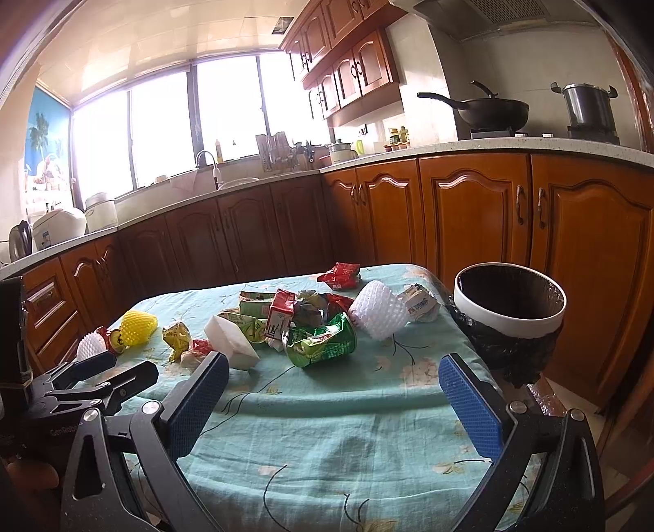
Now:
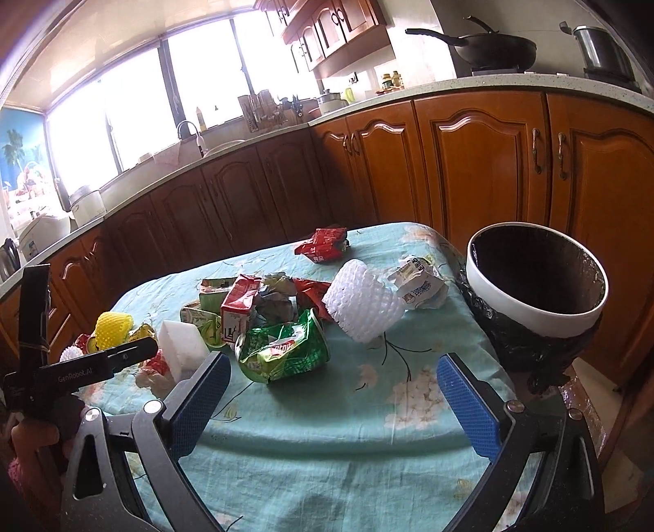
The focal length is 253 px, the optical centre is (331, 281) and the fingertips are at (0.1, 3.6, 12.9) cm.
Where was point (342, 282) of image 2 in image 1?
[367, 294]
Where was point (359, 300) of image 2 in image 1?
[379, 306]
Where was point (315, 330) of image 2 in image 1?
[348, 324]
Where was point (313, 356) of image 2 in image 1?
[346, 343]
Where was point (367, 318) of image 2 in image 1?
[384, 320]
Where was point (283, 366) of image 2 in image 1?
[322, 350]
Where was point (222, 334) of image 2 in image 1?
[266, 331]
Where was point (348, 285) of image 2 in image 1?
[371, 296]
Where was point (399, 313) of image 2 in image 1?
[405, 319]
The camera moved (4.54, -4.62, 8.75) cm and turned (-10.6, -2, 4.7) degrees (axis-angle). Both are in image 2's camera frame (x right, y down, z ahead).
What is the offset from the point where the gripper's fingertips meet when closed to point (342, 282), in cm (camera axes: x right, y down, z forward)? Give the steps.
Match in image 1: (367, 294)
Lens distortion: small
With the camera's turn undone = (367, 294) rotated by (10.6, 2, -4.7) degrees = (375, 244)
Disparity in y = 244 - 282 = -38 px
Pixels from centre = 244 - 281 = -37 px
Depth = (focal length · move down - pixels from centre · move ahead) / disparity = (253 · (-4.62) - (-37) · 8.75) / (-38) = (-1168.86 - (-323.75)) / (-38) = -845.11 / (-38) = 22.2 cm
Right of the camera = (x - centre x) · depth / focal length = (342 - 331) · 22.2 / 253 = 1.0 cm
Down from the camera = (y - centre y) · depth / focal length = (282 - 281) · 22.2 / 253 = 0.1 cm
From the fingertips = (right, down, depth) - fingertips = (1.0, 0.1, 22.2) - (0.1, 3.6, 12.9) = (0.9, -3.5, 9.3) cm
Would closing now pinch that exact spot? no
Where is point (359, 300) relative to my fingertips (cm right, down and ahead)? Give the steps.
Match in image 1: (379, 306)
Lens distortion: small
With the camera's turn undone = (379, 306) rotated by (10.6, 2, -4.7) degrees = (388, 255)
Disparity in y = 255 - 300 = -45 px
Pixels from centre = 255 - 281 = -26 px
Depth = (focal length · move down - pixels from centre · move ahead) / disparity = (253 · (-4.62) - (-26) · 8.75) / (-45) = (-1168.86 - (-227.5)) / (-45) = -941.36 / (-45) = 20.9 cm
Right of the camera = (x - centre x) · depth / focal length = (359 - 331) · 20.9 / 253 = 2.3 cm
Down from the camera = (y - centre y) · depth / focal length = (300 - 281) · 20.9 / 253 = 1.6 cm
From the fingertips = (right, down, depth) - fingertips = (2.3, 1.6, 20.9) - (0.1, 3.6, 12.9) = (2.2, -2.0, 8.0) cm
Would closing now pinch that exact spot? no
